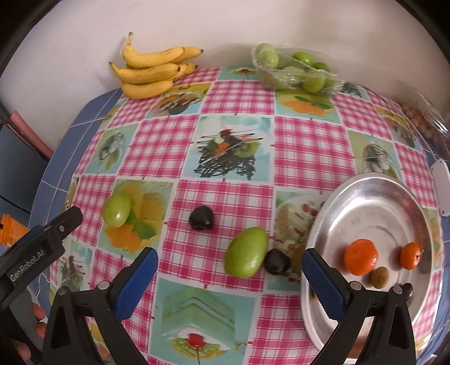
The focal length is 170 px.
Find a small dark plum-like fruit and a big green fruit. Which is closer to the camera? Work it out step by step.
Small dark plum-like fruit: pixel (202, 216), depth ≈ 17.8 cm
Big green fruit: pixel (246, 252), depth ≈ 14.8 cm
Compare the depths: 14.8 < 17.8
Closer to the camera: big green fruit
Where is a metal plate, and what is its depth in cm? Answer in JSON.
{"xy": [372, 207], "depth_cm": 16.8}
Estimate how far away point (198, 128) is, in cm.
25.3
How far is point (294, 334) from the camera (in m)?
0.132
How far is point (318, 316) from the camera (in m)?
0.129
